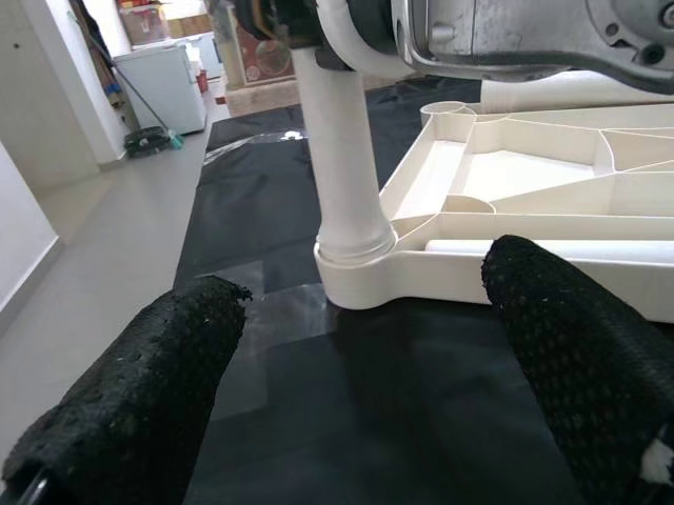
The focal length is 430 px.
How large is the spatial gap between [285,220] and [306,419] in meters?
0.23

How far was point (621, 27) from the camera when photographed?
4.86 inches

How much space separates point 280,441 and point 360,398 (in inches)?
1.82

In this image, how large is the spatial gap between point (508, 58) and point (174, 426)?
0.15 m

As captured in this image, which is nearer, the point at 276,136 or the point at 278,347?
the point at 278,347

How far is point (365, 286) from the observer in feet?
0.89

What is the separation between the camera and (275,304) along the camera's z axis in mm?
309

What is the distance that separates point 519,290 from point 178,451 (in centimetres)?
6.8

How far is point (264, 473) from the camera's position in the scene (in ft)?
0.67

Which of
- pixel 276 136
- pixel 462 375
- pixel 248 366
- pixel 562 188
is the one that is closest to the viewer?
pixel 462 375

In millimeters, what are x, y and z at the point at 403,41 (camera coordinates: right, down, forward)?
(25, -78, 158)

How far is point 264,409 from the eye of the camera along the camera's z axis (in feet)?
0.77

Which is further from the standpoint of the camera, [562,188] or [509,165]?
[509,165]

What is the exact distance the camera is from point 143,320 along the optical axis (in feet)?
0.24

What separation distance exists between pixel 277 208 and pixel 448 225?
202mm

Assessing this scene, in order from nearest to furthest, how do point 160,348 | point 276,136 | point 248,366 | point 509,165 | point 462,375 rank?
point 160,348 → point 462,375 → point 248,366 → point 509,165 → point 276,136

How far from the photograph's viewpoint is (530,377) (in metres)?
0.08

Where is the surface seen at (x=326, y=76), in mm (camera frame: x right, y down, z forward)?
(-5, -87, 212)

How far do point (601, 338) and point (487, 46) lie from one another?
11.8 cm

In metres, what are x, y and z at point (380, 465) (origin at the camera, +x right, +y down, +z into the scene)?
(0.020, 0.098, 0.197)

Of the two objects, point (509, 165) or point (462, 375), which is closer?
point (462, 375)

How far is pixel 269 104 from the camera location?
1082 mm

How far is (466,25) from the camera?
0.15 meters
